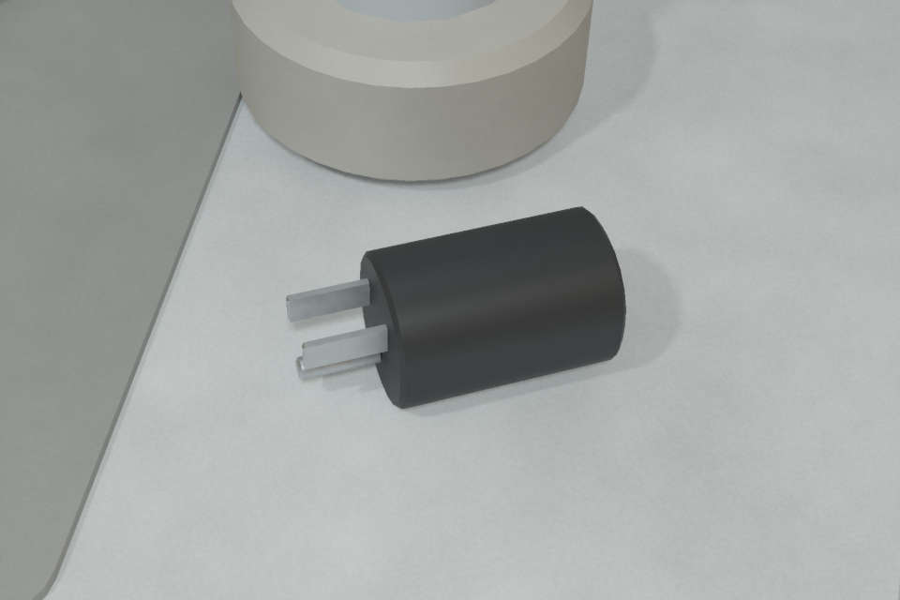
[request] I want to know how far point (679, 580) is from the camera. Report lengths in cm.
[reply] 27.3 cm
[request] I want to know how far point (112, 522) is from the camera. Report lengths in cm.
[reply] 27.9 cm
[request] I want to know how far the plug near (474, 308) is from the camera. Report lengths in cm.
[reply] 28.0 cm
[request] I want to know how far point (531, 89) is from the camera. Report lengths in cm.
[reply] 32.9 cm
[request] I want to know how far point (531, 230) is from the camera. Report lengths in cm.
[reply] 29.1 cm
